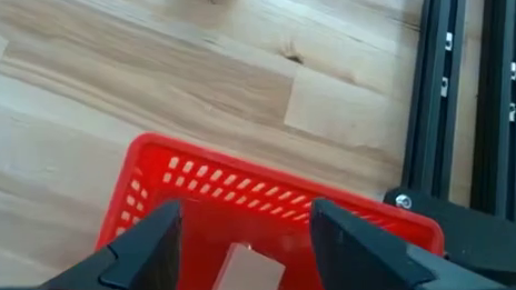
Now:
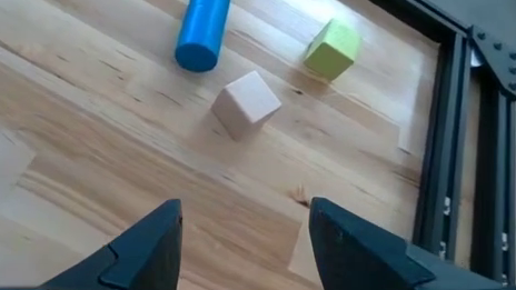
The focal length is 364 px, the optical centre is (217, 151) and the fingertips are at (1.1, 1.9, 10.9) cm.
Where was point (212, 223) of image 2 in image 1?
[201, 87]
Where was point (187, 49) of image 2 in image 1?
out of view
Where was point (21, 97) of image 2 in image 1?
out of view
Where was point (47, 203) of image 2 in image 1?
[30, 86]
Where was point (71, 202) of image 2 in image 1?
[53, 83]
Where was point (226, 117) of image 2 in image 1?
out of view
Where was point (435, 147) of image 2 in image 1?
out of view
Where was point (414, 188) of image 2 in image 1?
[413, 32]
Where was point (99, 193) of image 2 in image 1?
[80, 72]
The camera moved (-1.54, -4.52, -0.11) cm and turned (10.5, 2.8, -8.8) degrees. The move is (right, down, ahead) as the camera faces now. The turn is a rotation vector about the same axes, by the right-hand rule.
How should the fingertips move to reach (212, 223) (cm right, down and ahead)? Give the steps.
In image 1: (201, 87)
Lens distortion: small
Without the rotation = (201, 87) rotated by (-10.5, -2.8, 8.8) degrees = (188, 151)
Disparity in y = 151 - 223 = -72 px
Pixels from centre = 151 - 151 = 0 px
Depth = (focal length * move down - pixels from centre * move ahead) / disparity = (364 * (-4.52) - 0 * (-0.11)) / (-72) = (-1645.28 - 0) / (-72) = -1645.28 / (-72) = 22.9 cm
Right of the camera = (x - centre x) * depth / focal length = (212 - 217) * 22.9 / 364 = -0.3 cm
Down from the camera = (y - centre y) * depth / focal length = (223 - 151) * 22.9 / 364 = 4.5 cm
From the fingertips = (right, down, depth) - fingertips = (-0.3, 4.5, 22.9) - (1.1, 1.9, 10.9) = (-1.4, 2.6, 12.0) cm
If I closed now, would that point be between the fingertips? no
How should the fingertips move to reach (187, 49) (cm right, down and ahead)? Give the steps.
In image 1: out of view, so can't triangulate
Depth by eye ≈ 24.2 cm
Right of the camera = (x - centre x) * depth / focal length = (187 - 217) * 24.2 / 364 = -2.0 cm
Down from the camera = (y - centre y) * depth / focal length = (49 - 151) * 24.2 / 364 = -6.8 cm
From the fingertips = (right, down, depth) - fingertips = (-2.0, -6.8, 24.2) - (1.1, 1.9, 10.9) = (-3.1, -8.7, 13.3) cm
If I closed now, would that point be between the fingertips? no
